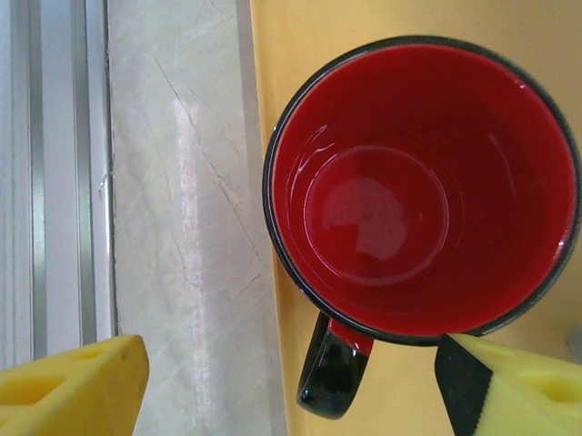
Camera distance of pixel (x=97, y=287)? 195 millimeters
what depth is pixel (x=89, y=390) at 68 millimeters
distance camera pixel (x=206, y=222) 194 millimeters
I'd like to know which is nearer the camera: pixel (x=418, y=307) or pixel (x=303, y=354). Pixel (x=418, y=307)
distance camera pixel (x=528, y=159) 109 millimeters
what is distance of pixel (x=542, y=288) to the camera 97 millimeters
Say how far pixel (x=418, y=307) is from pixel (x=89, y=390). 102 millimeters
